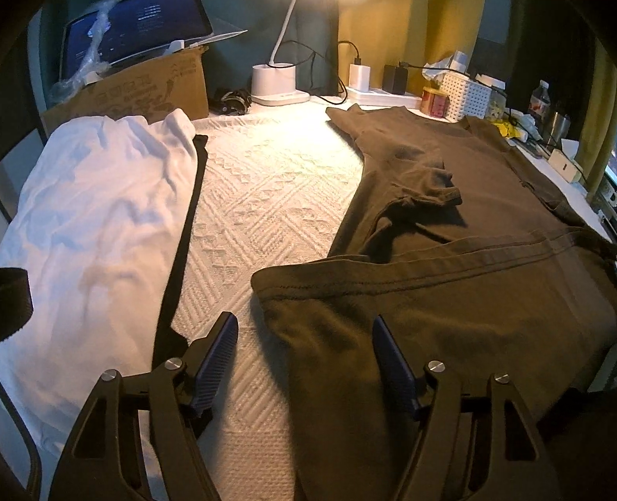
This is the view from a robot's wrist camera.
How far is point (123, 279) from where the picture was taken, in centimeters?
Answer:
10.3 cm
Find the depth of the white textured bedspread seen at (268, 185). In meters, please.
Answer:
0.194 m
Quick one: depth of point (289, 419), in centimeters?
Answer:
8.8 cm
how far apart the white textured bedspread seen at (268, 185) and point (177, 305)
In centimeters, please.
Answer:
12.2 cm
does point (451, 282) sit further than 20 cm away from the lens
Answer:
no
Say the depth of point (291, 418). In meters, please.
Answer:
0.087 m
